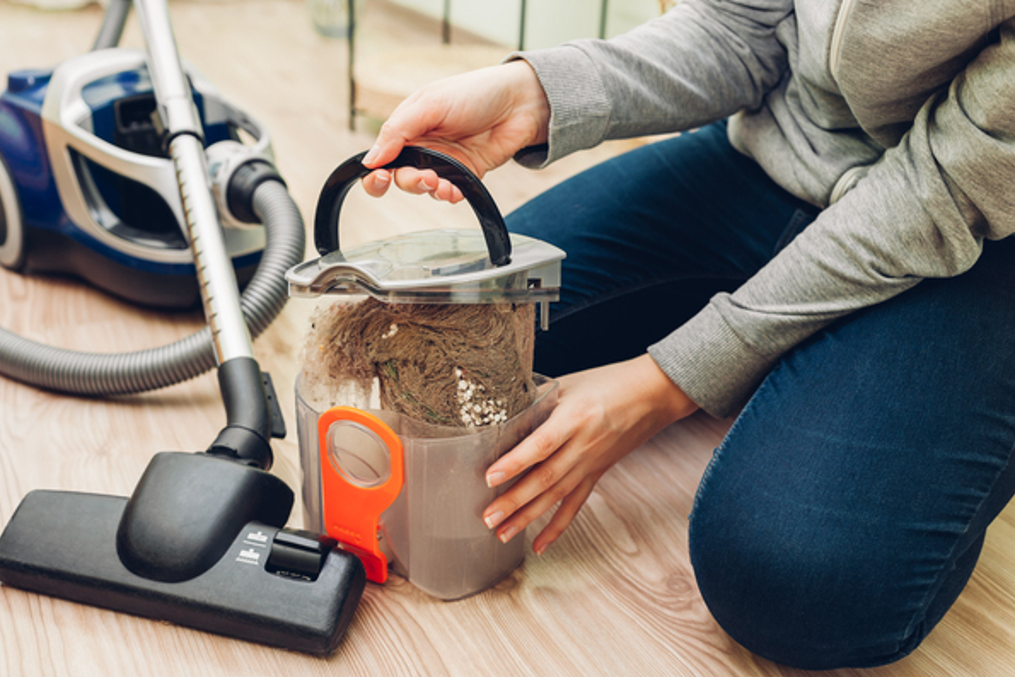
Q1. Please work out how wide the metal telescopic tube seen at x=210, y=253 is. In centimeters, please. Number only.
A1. 2.9

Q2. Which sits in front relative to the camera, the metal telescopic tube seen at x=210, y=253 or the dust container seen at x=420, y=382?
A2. dust container

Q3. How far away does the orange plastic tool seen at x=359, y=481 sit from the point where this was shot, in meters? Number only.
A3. 0.952

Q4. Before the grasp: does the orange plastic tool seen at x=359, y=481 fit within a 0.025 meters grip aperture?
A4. no

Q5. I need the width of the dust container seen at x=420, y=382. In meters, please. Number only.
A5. 0.182

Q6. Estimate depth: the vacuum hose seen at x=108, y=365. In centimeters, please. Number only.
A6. 119.5

